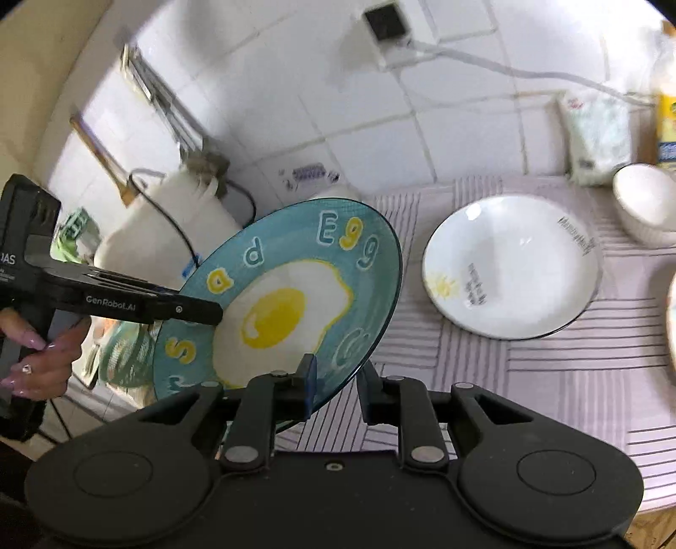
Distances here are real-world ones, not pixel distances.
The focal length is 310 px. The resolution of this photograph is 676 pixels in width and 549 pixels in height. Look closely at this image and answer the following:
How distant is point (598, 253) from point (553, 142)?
18.0 cm

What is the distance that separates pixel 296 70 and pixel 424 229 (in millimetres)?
291

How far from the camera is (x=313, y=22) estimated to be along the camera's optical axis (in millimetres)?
299

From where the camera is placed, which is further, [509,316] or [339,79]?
[339,79]

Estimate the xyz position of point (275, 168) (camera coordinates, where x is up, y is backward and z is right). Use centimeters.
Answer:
(21.9, -54.0, -10.5)

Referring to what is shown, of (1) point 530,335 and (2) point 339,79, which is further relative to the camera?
(2) point 339,79

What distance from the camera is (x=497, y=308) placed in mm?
287

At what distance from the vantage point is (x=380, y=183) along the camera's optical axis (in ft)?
1.66

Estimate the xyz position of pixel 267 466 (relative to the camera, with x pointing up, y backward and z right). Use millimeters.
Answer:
(-35, -54, -13)

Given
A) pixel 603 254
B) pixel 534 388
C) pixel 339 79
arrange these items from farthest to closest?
1. pixel 339 79
2. pixel 603 254
3. pixel 534 388

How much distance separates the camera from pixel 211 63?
37.5 centimetres

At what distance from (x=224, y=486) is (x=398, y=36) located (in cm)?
36.6

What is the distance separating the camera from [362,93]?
37.8 cm

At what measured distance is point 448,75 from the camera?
1.041 feet

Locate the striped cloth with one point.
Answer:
(528, 371)

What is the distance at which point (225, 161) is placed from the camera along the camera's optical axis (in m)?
0.51

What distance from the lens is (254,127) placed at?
472mm

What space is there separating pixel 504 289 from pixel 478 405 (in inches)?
10.29
